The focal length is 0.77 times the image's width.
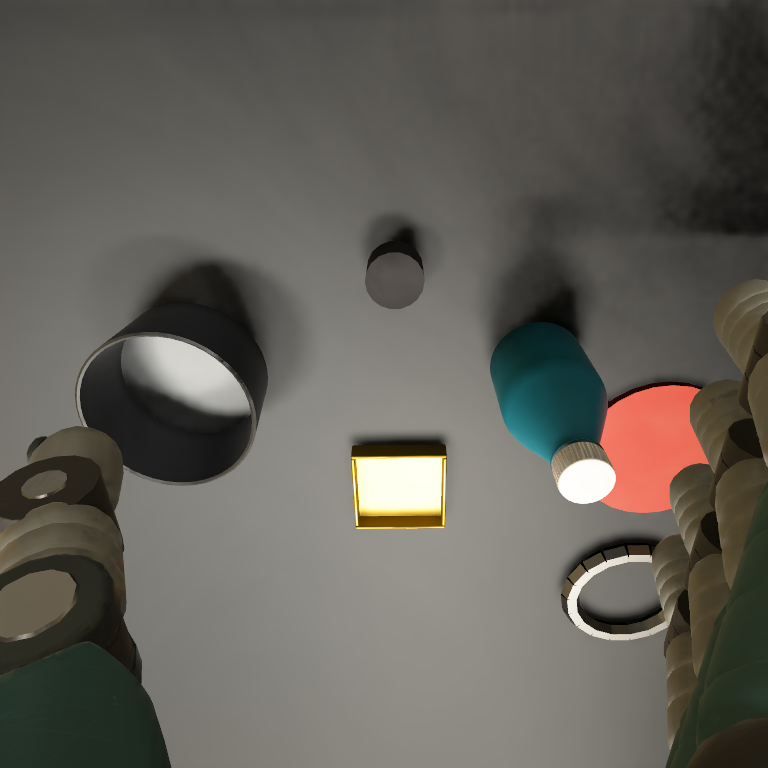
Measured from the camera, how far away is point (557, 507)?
502 millimetres

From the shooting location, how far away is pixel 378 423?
466 mm

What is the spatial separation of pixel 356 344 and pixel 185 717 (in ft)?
1.608

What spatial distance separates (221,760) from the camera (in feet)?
2.274

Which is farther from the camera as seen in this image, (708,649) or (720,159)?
(720,159)

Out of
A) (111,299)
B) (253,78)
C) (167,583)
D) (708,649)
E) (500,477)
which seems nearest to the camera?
(708,649)

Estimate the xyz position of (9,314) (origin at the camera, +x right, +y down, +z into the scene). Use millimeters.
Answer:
(-267, -49, 429)

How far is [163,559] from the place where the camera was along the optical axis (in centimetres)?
54.1

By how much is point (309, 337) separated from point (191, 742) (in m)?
0.527

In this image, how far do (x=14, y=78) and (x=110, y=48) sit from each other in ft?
0.205

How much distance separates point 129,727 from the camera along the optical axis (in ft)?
0.257

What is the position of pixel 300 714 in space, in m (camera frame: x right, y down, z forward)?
(-0.090, 0.355, 0.647)

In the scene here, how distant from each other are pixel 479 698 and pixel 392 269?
18.89 inches

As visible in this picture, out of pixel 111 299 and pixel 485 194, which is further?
pixel 111 299

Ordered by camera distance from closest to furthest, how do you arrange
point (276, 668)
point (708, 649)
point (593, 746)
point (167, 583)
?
point (708, 649), point (167, 583), point (276, 668), point (593, 746)

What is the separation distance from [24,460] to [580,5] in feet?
1.672

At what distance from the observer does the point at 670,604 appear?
0.466 feet

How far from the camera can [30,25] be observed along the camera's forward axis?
34.2 cm

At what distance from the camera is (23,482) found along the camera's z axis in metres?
0.121

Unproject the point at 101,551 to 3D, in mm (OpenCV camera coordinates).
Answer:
(-51, 30, 109)

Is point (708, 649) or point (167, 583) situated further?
point (167, 583)

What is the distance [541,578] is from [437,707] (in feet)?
0.688

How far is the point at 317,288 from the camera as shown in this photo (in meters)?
0.414
